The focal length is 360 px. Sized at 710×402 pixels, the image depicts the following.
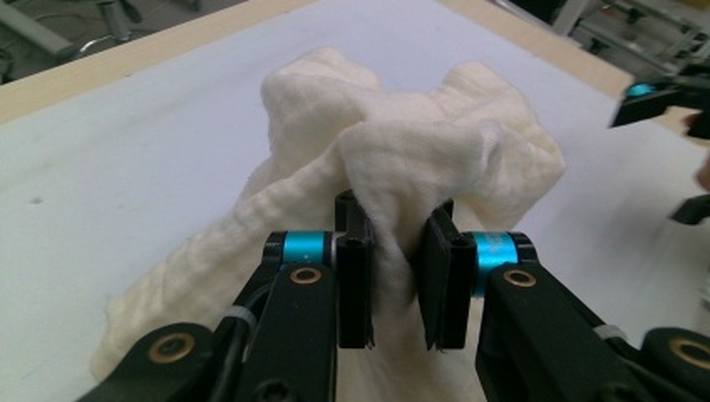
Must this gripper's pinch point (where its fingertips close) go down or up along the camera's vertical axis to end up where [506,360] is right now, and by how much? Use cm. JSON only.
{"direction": "down", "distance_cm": 2.3}

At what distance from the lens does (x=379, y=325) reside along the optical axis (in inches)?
3.78

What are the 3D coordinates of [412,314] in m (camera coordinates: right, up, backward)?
(0.015, -0.030, -0.096)

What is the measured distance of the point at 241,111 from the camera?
344mm

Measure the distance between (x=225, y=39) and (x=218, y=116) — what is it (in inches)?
4.95

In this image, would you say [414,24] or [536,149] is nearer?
[536,149]

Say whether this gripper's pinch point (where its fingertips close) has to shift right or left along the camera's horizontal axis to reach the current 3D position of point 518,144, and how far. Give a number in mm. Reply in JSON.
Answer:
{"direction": "right", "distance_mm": 45}

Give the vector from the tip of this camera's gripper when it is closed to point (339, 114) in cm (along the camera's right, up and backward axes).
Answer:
(-1.5, 3.6, -0.9)

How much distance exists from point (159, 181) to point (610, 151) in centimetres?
43.6

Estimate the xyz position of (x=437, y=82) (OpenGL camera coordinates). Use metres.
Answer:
(0.093, 0.134, -0.411)

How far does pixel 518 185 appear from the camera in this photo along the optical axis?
126 millimetres

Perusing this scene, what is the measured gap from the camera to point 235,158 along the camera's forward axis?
1.019 ft

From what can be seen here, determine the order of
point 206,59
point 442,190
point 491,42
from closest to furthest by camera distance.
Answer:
point 442,190, point 206,59, point 491,42

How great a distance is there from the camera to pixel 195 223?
270mm

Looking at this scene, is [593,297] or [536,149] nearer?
[536,149]

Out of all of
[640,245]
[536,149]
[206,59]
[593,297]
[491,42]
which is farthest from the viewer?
[491,42]

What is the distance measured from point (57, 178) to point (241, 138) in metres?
0.14

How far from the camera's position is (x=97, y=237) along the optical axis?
0.26 m

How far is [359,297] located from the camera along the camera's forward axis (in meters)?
0.08

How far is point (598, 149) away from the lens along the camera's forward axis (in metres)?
0.38

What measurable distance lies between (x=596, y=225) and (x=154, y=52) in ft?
1.53

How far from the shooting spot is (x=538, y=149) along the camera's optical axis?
5.09 inches

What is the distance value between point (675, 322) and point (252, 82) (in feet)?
1.38

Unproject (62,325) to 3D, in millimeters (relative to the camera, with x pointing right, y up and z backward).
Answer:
(-178, -76, -220)

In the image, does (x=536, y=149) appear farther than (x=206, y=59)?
No

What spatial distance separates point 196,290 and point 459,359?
0.09 m

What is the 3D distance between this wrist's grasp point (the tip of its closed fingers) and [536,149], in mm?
62
